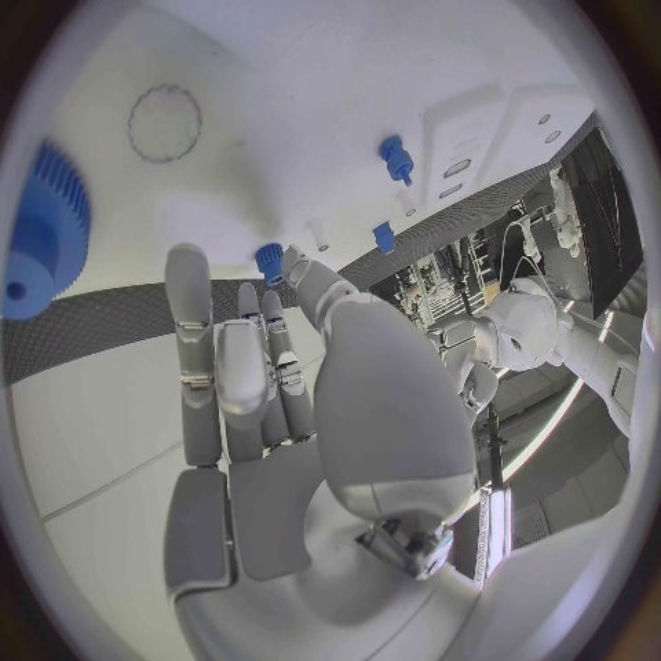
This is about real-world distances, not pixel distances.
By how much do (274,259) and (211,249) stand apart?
4.5 centimetres

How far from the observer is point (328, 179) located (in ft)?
0.301

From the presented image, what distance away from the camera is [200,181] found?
0.055m

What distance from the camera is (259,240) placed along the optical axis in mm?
118

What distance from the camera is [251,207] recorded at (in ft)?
0.281

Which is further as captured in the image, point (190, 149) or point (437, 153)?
point (437, 153)

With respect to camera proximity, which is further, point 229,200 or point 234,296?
point 234,296

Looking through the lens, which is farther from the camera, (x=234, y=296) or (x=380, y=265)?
(x=380, y=265)

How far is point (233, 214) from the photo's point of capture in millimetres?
84

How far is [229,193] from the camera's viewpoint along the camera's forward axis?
0.070 metres

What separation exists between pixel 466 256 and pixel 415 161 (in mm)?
683

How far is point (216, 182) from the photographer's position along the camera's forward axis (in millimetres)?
61

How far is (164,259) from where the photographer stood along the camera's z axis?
8.2cm

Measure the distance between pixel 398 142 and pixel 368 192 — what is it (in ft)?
0.139

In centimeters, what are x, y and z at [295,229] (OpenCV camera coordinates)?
(-2.1, -5.9, 12.7)

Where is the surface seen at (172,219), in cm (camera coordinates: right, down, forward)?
(-7.0, -4.1, 6.3)

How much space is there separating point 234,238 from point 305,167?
0.183 feet

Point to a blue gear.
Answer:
[50, 227]
